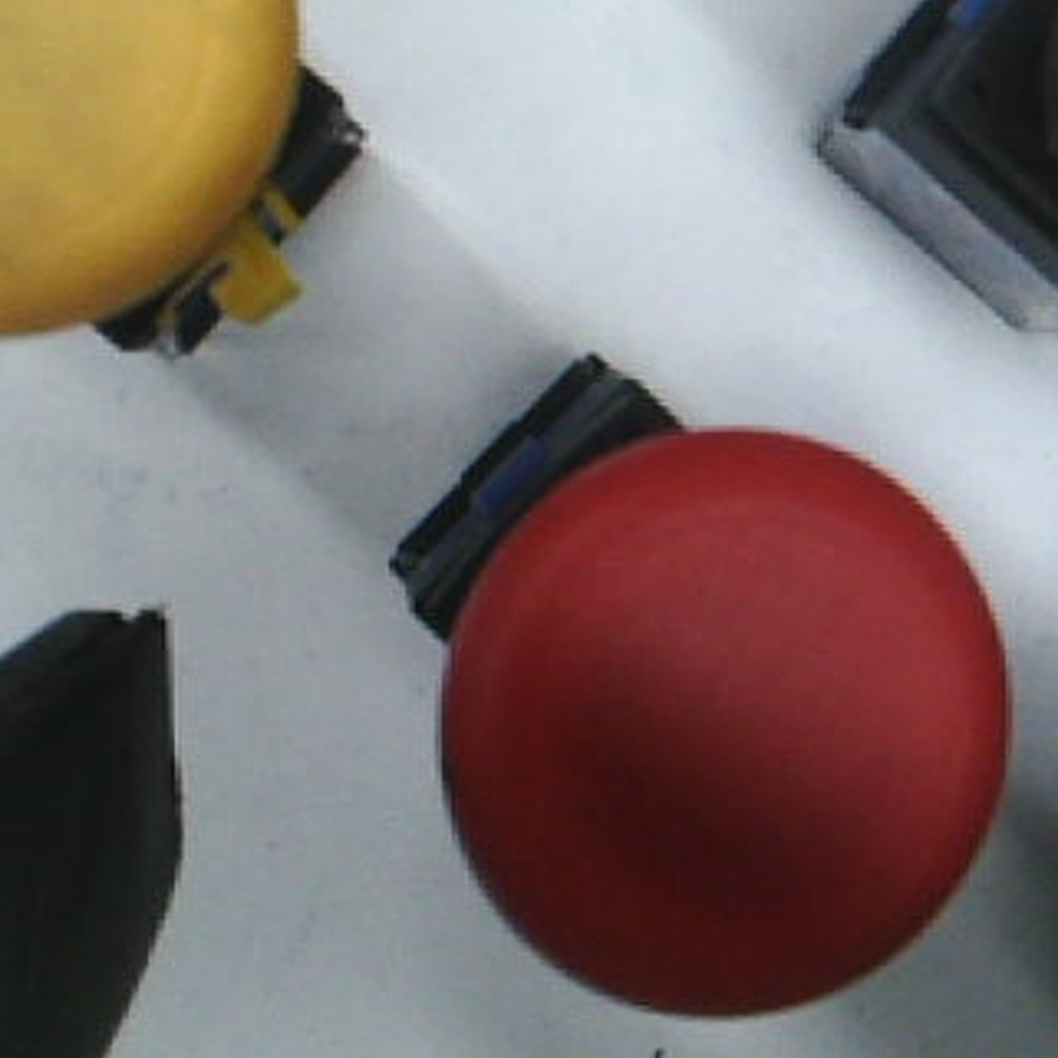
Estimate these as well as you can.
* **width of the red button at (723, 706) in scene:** 3.8 cm.
